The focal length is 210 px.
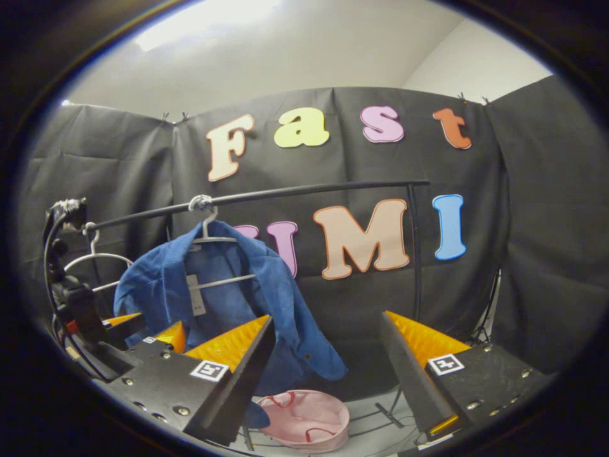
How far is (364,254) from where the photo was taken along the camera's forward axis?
0.727m

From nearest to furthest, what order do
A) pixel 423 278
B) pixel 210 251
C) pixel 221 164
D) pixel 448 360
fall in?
1. pixel 448 360
2. pixel 210 251
3. pixel 423 278
4. pixel 221 164

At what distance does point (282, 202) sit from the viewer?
78.3 centimetres

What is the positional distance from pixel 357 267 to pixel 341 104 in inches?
32.74

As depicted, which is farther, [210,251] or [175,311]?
[210,251]

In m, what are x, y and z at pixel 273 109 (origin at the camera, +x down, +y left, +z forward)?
(-0.645, 0.163, 0.810)

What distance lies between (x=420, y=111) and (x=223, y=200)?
3.157 feet

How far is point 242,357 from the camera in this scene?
8.4 cm

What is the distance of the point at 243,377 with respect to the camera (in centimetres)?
7.1

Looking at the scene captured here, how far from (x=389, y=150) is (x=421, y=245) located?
1.502 feet

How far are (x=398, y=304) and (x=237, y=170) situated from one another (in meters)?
0.943

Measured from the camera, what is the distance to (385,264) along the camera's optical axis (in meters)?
0.724

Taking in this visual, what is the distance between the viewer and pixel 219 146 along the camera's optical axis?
0.838 m

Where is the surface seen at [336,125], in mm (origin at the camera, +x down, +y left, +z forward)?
(-511, -127, 771)

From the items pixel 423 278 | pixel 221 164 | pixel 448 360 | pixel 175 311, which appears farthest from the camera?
pixel 221 164

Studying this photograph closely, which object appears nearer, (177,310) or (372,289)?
(177,310)

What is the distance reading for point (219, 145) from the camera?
837mm

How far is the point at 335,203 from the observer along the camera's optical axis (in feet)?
2.436

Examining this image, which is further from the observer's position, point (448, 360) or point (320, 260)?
point (320, 260)

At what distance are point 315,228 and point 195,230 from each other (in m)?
0.485

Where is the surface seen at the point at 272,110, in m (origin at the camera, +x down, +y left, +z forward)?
(-0.636, 0.169, 0.810)

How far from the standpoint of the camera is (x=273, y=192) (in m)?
0.411

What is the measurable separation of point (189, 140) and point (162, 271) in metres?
0.967
